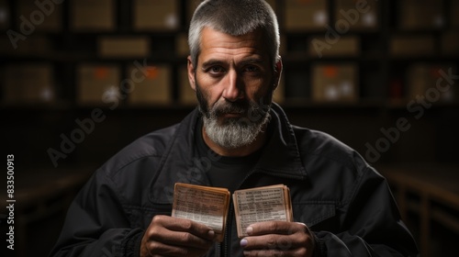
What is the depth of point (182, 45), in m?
4.840
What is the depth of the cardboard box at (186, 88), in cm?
478.5
